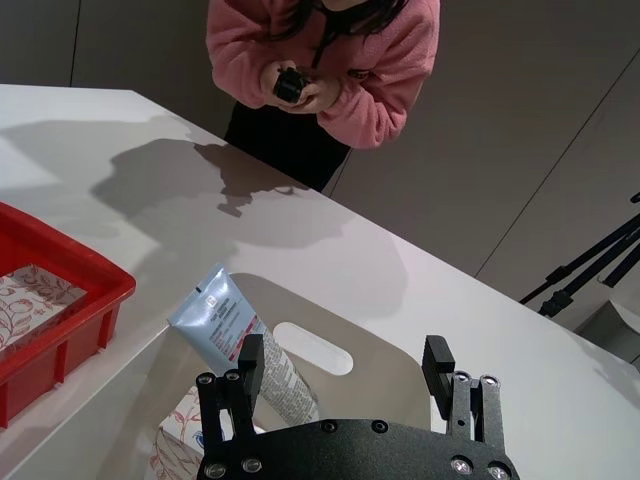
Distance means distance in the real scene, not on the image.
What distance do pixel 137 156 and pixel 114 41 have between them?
102.4cm

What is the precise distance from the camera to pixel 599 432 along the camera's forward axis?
1.925ft

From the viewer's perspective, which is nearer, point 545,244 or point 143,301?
point 143,301

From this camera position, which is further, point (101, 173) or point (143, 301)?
point (101, 173)

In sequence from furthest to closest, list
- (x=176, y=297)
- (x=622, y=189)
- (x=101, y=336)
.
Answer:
(x=622, y=189) → (x=176, y=297) → (x=101, y=336)

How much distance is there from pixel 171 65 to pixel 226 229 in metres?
1.399

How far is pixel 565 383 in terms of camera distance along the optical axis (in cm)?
66.1

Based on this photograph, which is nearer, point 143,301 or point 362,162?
point 143,301

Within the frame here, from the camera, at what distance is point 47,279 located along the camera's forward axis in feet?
1.137

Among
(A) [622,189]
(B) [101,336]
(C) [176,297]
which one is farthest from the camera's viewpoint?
(A) [622,189]

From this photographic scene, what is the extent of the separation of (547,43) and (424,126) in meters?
0.601

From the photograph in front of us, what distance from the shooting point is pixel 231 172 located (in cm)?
81.9

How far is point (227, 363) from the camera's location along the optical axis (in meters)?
0.285

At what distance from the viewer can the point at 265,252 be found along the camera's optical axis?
2.068 ft

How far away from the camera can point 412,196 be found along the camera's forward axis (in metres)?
2.129

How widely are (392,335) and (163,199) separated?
0.424 metres

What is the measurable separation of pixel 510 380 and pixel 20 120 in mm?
915

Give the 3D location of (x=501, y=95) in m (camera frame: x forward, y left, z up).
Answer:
(1.760, -0.811, 0.661)

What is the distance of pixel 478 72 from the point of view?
1.763 meters

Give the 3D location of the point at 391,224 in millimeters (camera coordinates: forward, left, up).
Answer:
(2247, -397, 98)

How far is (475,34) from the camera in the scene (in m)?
1.711

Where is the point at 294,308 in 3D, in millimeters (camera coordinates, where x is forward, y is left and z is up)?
(364, 25, -62)

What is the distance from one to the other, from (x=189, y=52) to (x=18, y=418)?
1.792 metres
